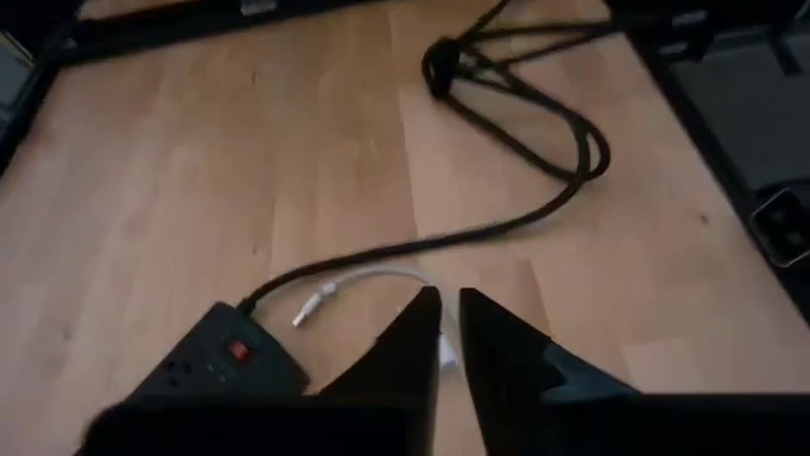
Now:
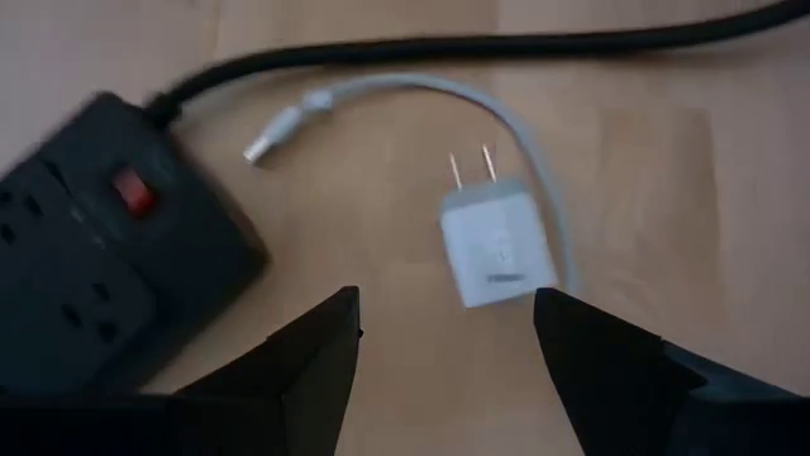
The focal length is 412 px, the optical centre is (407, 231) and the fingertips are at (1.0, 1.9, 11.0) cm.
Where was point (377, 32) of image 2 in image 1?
[354, 248]
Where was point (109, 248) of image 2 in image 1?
[228, 383]
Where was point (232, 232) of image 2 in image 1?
[291, 365]
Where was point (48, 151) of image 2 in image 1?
[191, 336]
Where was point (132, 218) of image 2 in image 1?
[239, 365]
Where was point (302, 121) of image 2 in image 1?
[321, 300]
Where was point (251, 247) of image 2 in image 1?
[302, 373]
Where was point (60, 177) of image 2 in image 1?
[199, 349]
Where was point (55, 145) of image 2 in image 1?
[194, 332]
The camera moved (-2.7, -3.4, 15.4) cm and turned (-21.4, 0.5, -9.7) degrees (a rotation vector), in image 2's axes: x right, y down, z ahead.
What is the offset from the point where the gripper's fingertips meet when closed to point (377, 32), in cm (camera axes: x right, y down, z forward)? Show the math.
Same point in image 1: (354, 248)
Lens distortion: small
Corrected for the turn = (354, 248) rotated by (21.4, -0.5, 9.7) degrees = (358, 79)
Disparity in y = 79 - 32 = 47 px
Pixels from centre = 79 - 231 = -152 px
Depth = (focal length * move down - pixels from centre * move ahead) / disparity = (412 * (-3.4) - (-152) * 15.4) / 47 = (-1400.8 - (-2340.8)) / 47 = 940 / 47 = 20.0 cm
Right of the camera = (x - centre x) * depth / focal length = (377 - 407) * 20.0 / 412 = -1.5 cm
Down from the camera = (y - centre y) * depth / focal length = (32 - 231) * 20.0 / 412 = -9.7 cm
Offset = (right, down, depth) - fingertips = (-1.5, -9.7, 20.0) - (1.0, 1.9, 11.0) = (-2.5, -11.6, 9.0) cm
Between the fingers? no
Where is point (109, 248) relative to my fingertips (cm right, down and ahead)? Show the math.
Same point in image 1: (228, 383)
Lens distortion: small
Corrected for the turn = (228, 383) rotated by (21.4, -0.5, 9.7) degrees = (223, 193)
Disparity in x = 223 - 109 = 114 px
Pixels from centre = 223 - 407 = -184 px
Depth = (focal length * move right - pixels from centre * move ahead) / disparity = (412 * (-2.7) - (-184) * 15.4) / 114 = (-1112.4 - (-2833.6)) / 114 = 1721.2 / 114 = 15.1 cm
Right of the camera ≈ -11.1 cm
Down from the camera ≈ 0.6 cm
Offset = (right, down, depth) - fingertips = (-11.1, 0.6, 15.1) - (1.0, 1.9, 11.0) = (-12.1, -1.3, 4.1) cm
Between the fingers? no
